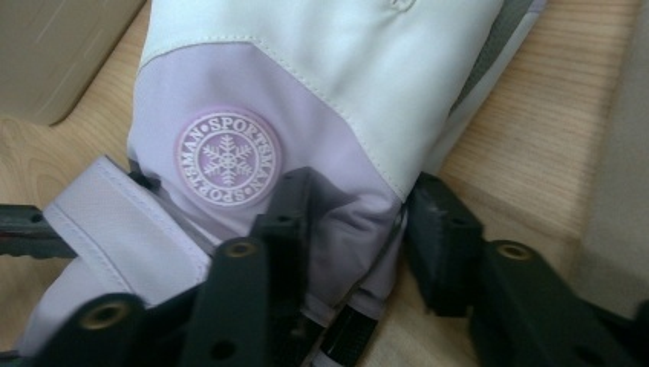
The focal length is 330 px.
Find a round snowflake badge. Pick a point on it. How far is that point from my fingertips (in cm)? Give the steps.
Where the fingertips would meet: pixel (350, 202), depth ≈ 11.2 cm
Round snowflake badge: pixel (227, 158), depth ≈ 9.3 cm
Ahead = object depth - fingertip depth = 9.3 - 11.2 = -1.9 cm
Right of the fingertips ≈ -3.6 cm
Down from the fingertips ≈ -1.4 cm
Total distance = sqrt(ahead^2 + right^2 + down^2) = sqrt((-1.9)^2 + (-3.6)^2 + (-1.4)^2) = 4.3 cm
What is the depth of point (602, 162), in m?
0.095
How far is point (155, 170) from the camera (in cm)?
10.2
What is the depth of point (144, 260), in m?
0.094
